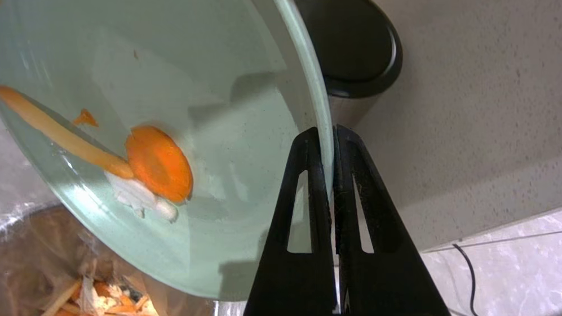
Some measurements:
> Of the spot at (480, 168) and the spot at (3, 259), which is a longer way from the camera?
spot at (480, 168)
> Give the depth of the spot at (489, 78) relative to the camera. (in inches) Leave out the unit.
15.4
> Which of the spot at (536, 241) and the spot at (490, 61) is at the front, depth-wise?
spot at (490, 61)
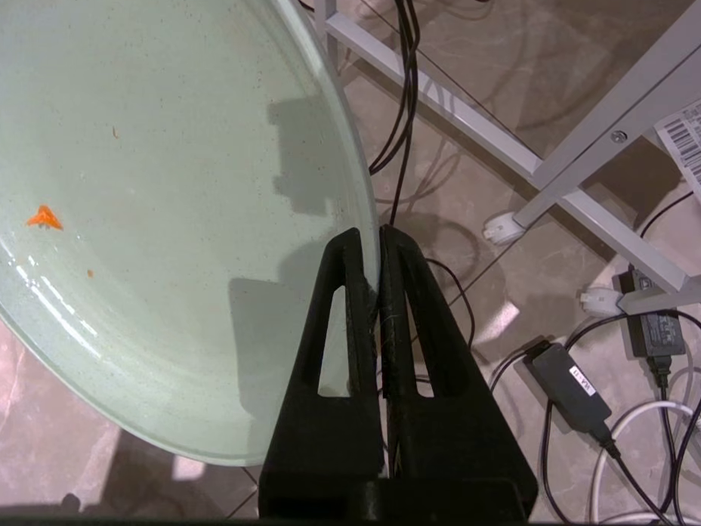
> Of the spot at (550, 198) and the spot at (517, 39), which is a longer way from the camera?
spot at (517, 39)
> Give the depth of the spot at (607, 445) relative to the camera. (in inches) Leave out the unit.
25.1
